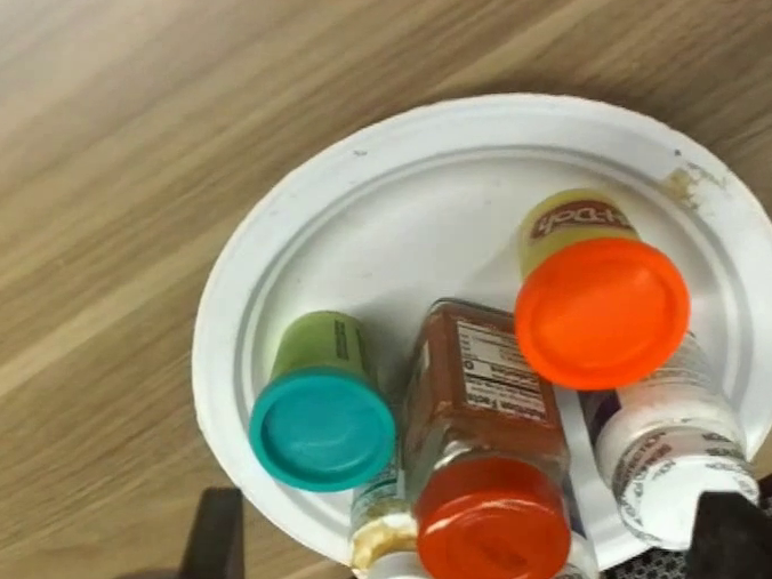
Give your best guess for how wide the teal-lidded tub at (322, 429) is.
~1.8 inches

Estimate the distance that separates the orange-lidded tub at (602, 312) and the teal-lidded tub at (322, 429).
~3.9 inches

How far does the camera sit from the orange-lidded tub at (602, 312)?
~10.0 inches

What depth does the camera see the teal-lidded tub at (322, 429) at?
~11.5 inches

